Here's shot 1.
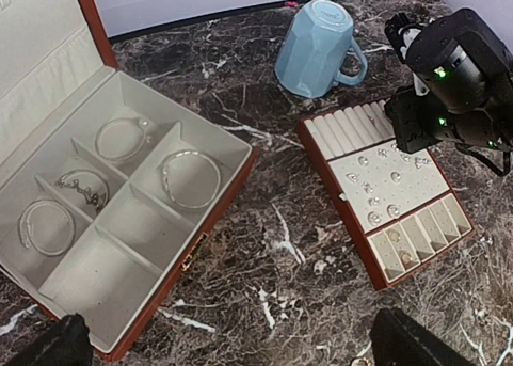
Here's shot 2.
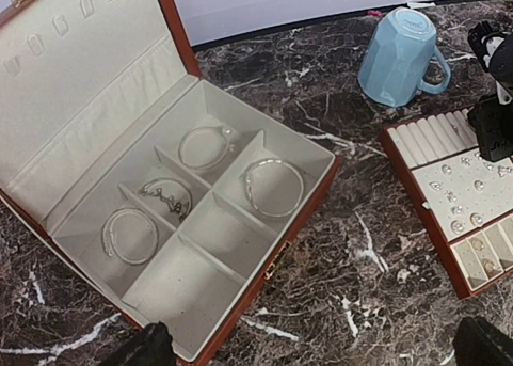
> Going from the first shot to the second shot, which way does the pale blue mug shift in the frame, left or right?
right
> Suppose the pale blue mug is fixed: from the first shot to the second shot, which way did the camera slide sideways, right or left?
left
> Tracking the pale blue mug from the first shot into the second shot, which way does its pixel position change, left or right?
right
